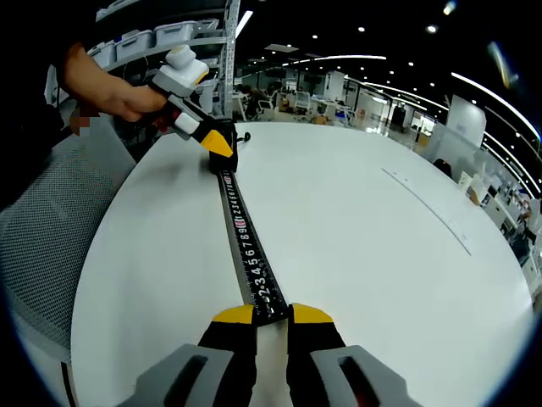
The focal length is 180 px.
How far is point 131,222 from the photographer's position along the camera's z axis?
177 mm

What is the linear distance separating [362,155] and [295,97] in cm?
458.9

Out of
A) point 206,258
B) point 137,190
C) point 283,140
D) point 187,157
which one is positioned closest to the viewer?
point 206,258

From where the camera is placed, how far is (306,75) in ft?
13.881

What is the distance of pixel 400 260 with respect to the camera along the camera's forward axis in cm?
17.0

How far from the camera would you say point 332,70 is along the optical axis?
154.33 inches

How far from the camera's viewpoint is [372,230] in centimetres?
20.6

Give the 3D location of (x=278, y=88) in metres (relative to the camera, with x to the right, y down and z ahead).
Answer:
(0.134, -3.706, 4.261)

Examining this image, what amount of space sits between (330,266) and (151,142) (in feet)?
3.678

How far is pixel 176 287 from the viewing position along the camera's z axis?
12.8 centimetres

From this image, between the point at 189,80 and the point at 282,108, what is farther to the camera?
the point at 282,108

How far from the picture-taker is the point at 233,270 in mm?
150

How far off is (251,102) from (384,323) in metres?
4.110

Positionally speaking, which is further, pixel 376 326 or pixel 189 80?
pixel 189 80

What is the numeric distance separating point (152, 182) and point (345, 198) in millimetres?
315

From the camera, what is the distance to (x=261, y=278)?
12.9cm

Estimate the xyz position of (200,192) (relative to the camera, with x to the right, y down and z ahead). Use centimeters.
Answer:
(-10.2, -3.2, 23.5)

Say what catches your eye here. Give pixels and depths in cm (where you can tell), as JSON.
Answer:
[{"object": "blade", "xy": [246, 244], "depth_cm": 15.9}, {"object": "mesh chair", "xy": [42, 246]}]
